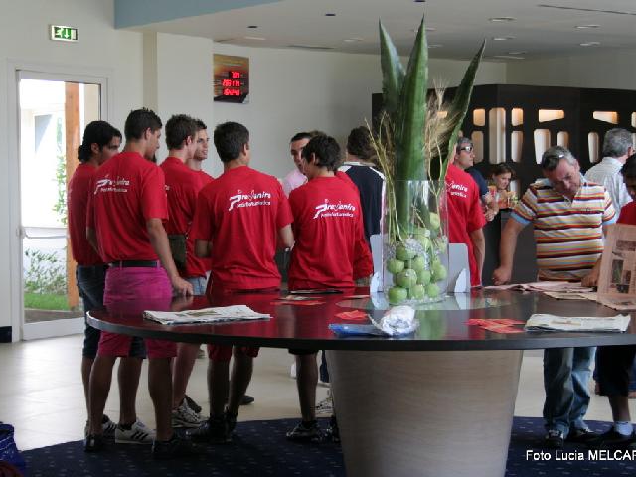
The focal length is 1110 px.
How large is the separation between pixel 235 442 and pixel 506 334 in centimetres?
255

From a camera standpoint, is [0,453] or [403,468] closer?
[403,468]

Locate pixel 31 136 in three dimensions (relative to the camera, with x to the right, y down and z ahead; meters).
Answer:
(-2.54, -0.90, 9.80)

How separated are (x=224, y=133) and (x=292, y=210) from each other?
0.52m

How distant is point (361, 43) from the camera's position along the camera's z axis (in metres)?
12.8

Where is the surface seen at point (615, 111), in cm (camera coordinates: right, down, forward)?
(370, -158, 1379)

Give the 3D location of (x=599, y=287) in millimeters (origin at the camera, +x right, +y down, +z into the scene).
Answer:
(1122, 196, 4414)

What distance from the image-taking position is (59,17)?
9.90 metres

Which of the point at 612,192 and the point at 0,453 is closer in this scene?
the point at 0,453

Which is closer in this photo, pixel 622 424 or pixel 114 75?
pixel 622 424

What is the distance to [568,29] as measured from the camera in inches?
465

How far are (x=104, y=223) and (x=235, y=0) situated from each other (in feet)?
15.0

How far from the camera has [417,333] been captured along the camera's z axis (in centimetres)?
340

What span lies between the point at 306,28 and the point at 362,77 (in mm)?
3239

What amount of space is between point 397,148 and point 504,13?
21.7 feet

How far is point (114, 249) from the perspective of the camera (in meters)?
5.34

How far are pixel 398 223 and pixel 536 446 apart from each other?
1844 mm

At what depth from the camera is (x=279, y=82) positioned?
13.5 meters

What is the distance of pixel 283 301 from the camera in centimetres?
447

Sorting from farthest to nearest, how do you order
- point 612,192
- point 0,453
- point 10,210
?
1. point 10,210
2. point 612,192
3. point 0,453

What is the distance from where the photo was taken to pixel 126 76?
34.5ft

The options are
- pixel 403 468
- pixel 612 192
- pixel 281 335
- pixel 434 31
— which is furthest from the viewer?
pixel 434 31

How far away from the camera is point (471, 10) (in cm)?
1011
